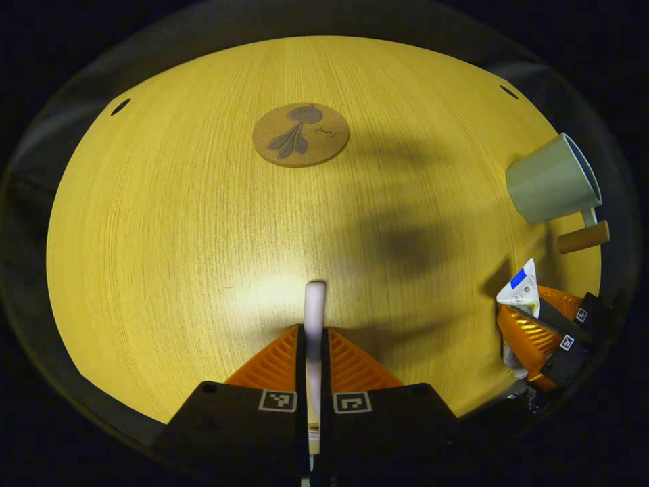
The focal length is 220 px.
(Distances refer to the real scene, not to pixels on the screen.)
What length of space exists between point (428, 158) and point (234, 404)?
0.766ft

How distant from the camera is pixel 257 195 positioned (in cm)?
15.3

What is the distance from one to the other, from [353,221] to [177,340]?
179 mm

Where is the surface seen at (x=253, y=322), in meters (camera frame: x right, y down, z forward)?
(-0.050, 0.063, 0.138)

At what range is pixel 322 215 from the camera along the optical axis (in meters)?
0.153

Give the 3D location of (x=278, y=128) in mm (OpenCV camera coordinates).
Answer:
(-38, -114, 161)

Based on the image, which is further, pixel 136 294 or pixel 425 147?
pixel 425 147

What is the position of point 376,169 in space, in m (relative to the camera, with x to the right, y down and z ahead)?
(0.043, -0.068, 0.163)

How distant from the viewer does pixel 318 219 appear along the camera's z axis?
152 mm

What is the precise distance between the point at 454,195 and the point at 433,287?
0.305 feet

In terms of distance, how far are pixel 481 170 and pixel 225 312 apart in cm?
28.0

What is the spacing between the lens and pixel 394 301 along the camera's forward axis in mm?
146

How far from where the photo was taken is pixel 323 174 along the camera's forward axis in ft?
0.520

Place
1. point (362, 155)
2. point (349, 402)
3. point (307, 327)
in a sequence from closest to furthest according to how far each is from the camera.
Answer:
point (349, 402), point (307, 327), point (362, 155)

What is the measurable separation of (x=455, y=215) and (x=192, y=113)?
294 millimetres

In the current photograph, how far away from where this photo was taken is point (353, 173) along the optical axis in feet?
0.526

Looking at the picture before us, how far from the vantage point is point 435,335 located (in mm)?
143

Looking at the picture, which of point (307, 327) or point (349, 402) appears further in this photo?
point (307, 327)

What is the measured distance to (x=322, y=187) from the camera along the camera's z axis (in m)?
0.157

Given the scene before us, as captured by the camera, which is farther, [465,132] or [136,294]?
[465,132]

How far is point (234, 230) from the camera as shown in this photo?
14.8 cm

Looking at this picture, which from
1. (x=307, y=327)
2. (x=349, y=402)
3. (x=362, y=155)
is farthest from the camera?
(x=362, y=155)

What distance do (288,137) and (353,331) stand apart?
0.179m
